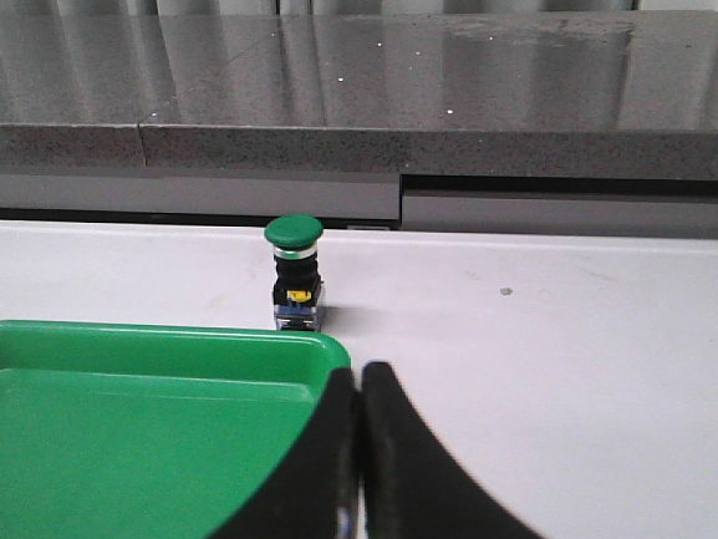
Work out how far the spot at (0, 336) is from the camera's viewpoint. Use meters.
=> 0.393 m
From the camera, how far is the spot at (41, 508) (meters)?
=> 0.306 m
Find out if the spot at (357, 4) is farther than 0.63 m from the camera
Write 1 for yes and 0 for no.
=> 1
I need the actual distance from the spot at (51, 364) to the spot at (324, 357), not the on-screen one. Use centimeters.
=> 17.6 cm
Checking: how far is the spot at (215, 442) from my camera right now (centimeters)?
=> 34.1 cm
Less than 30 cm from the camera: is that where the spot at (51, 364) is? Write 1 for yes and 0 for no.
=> 0
